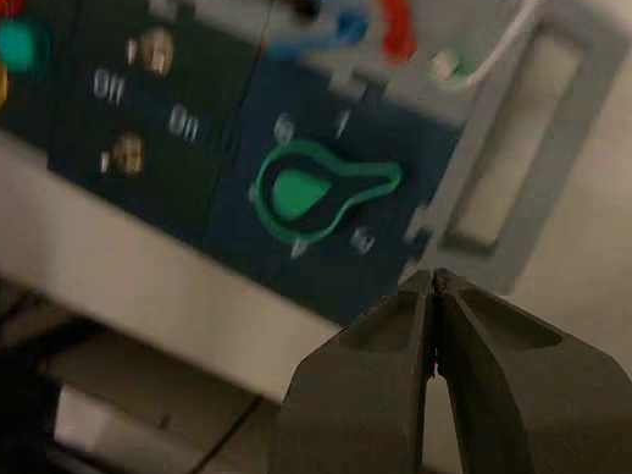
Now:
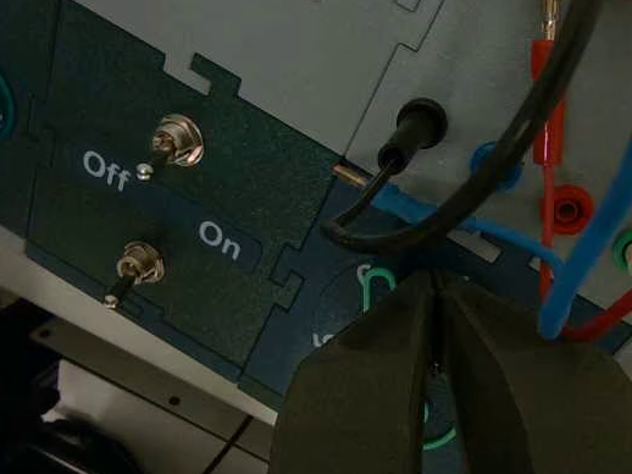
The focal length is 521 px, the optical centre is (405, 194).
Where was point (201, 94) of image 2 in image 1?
[172, 18]
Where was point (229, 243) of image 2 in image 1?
[192, 119]
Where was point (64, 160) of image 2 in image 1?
[81, 84]
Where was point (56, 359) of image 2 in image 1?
[57, 392]
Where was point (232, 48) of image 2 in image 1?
out of view
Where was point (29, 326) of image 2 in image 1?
[35, 358]
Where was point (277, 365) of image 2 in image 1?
[225, 221]
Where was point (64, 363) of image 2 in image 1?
[63, 389]
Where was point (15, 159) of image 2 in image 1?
[47, 91]
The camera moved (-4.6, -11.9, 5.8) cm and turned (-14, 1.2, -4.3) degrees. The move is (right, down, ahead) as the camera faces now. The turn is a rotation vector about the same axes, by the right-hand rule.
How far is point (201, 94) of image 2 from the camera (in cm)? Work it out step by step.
Same point in image 1: (172, 18)
Lens distortion: small
With the camera's turn undone = (172, 18) rotated by (14, -1.2, 4.3) degrees = (148, -164)
Disparity in y = -164 - 94 = -258 px
Pixels from centre = -164 - 194 = -358 px
Depth = (focal length * move down - pixels from centre * move ahead) / disparity = (521 * (-11.9) - (-358) * 5.8) / (-258) = (-6199.9 - (-2076.4)) / (-258) = -4123.5 / (-258) = 16.0 cm
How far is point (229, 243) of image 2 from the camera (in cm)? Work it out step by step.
Same point in image 1: (192, 119)
Lens distortion: small
With the camera's turn undone = (192, 119) rotated by (14, -1.2, 4.3) degrees = (175, -38)
Disparity in y = -38 - 243 = -281 px
Pixels from centre = -38 - 194 = -232 px
Depth = (focal length * move down - pixels from centre * move ahead) / disparity = (521 * (-11.9) - (-232) * 5.8) / (-281) = (-6199.9 - (-1345.6)) / (-281) = -4854.3 / (-281) = 17.3 cm
